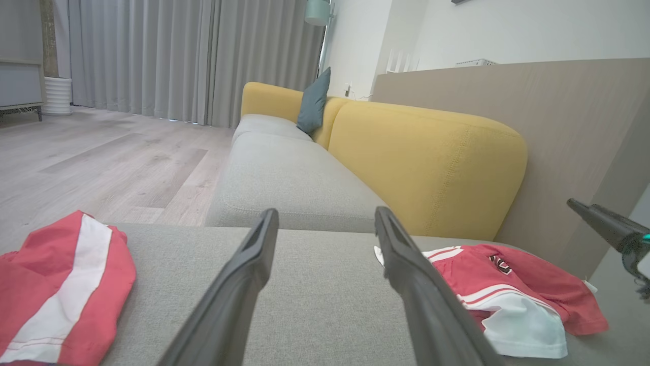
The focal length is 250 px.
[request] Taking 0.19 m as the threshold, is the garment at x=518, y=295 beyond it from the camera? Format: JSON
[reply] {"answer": true}
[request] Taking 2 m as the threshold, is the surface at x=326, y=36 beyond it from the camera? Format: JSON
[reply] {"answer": true}
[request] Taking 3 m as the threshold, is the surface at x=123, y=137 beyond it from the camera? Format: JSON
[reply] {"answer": false}
